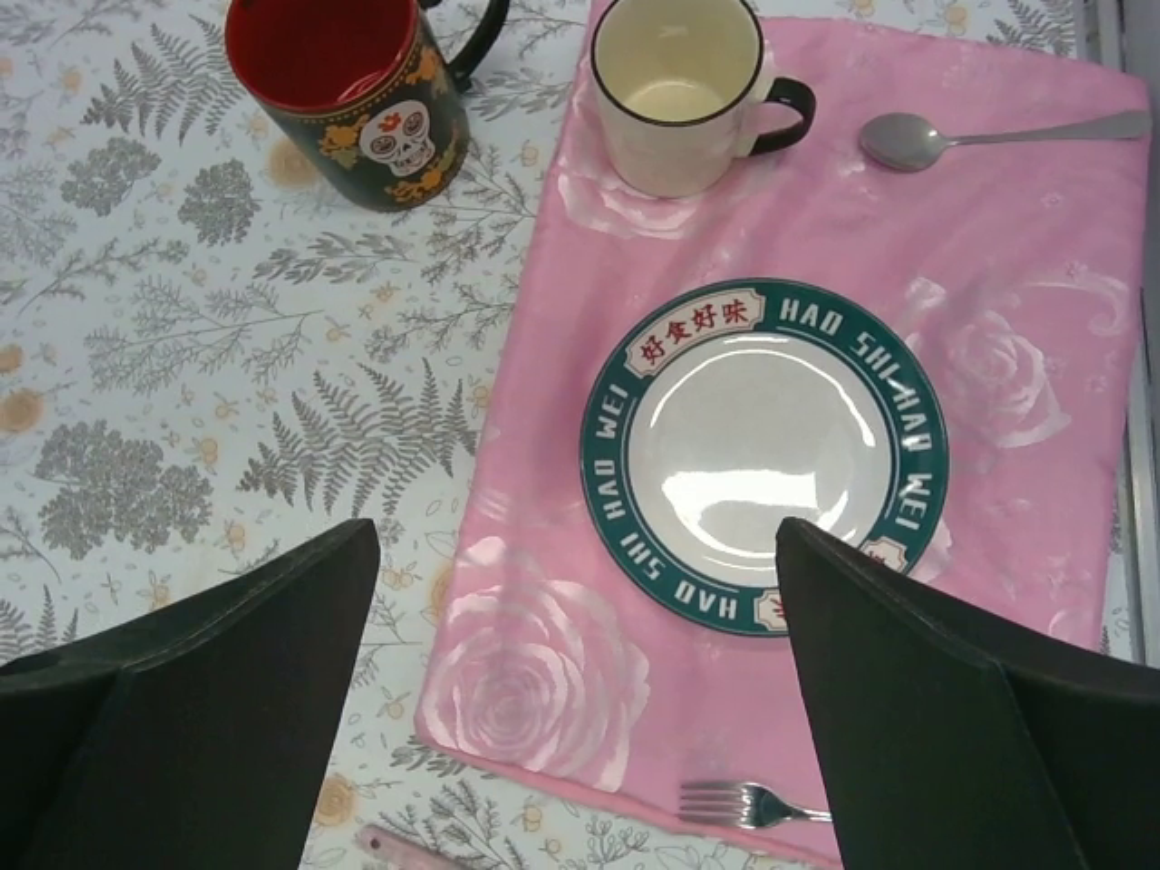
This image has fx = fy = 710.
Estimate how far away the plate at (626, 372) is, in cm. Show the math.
Actual span ~ 20.0 cm
Opposite edges: (599, 536), (920, 368)
Apparent span = sqrt((920 - 599)**2 + (536 - 368)**2) = 362 px
Distance from the camera = focal length * actual span / apparent span = 710 * 20.0 / 362 = 39.2 cm
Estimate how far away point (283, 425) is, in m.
0.453
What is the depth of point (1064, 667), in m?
0.073
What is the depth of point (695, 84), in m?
0.386
